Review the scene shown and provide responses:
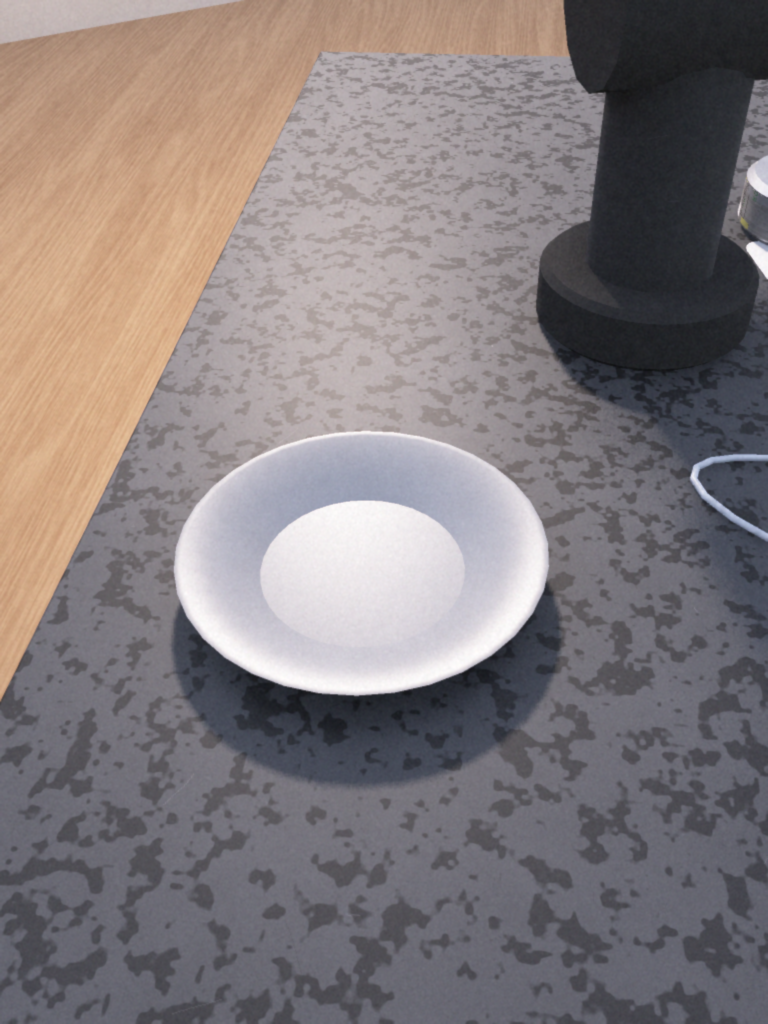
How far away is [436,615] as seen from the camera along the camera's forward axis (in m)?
0.408

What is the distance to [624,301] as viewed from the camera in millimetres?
525

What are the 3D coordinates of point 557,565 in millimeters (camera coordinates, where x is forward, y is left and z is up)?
(434, -74, -23)

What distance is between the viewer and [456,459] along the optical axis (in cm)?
46.2

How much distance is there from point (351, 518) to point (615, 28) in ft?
0.786

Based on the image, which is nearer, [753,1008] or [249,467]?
[753,1008]

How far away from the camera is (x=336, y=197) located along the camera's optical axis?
0.700 metres

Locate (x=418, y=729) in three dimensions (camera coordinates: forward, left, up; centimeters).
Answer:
(37.3, -1.3, -8.0)

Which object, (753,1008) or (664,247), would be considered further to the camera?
(664,247)

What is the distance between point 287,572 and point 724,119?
29.1cm

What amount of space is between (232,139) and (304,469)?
225.0cm

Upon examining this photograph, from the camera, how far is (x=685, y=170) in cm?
48.6

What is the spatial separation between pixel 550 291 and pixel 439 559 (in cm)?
19.1

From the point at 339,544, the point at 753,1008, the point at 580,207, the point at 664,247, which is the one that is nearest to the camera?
the point at 753,1008

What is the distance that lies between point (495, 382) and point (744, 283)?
141 mm

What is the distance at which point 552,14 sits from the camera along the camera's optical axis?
3177 mm

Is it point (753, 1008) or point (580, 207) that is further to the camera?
point (580, 207)

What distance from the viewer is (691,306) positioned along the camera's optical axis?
520mm

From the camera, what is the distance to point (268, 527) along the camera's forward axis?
0.445 m

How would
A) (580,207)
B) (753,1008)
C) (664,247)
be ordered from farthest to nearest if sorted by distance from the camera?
(580,207) → (664,247) → (753,1008)

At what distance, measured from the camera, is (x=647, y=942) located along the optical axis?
313 mm

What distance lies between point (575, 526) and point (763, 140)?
460 mm

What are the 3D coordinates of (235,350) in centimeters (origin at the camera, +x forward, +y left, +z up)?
(56.2, 8.2, 8.9)
